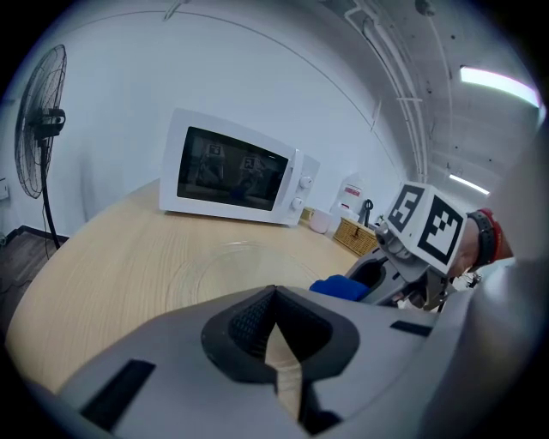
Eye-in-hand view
**Question:** The plate at pixel x=241, y=267 vs the spot at x=302, y=108, which is nearer the lens? Return JSON.
**Answer:** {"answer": "plate at pixel x=241, y=267"}

**Question:** Would you say the spot at x=205, y=172 or the cloth at pixel x=343, y=289 is farther from the camera? Return JSON.
**Answer:** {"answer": "spot at x=205, y=172"}

**Question:** Give the range difference of the spot at x=334, y=147 relative to the spot at x=230, y=211. (in cm) Return JSON.
**Answer:** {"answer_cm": 94.5}

**Question:** Compute the depth of the spot at x=382, y=194 in camera coordinates. (in cm) Return JSON.
**Answer:** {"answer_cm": 230.1}

**Question:** Say the depth of the spot at x=311, y=138. (in cm) Return JSON.
**Answer:** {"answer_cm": 114.0}

**Question:** distance from camera to the spot at x=294, y=239 in cm? Return JSON.
**Answer:** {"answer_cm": 40.4}

